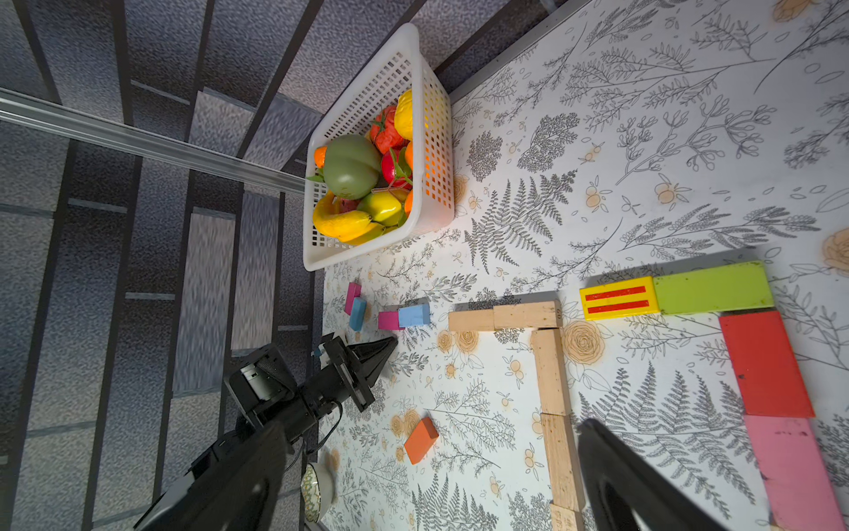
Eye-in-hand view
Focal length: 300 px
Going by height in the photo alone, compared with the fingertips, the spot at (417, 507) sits lower.
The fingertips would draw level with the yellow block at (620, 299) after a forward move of 159 millimetres.
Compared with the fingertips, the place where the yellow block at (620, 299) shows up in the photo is higher.
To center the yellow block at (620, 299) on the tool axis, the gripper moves 165 millimetres right and 51 millimetres down.
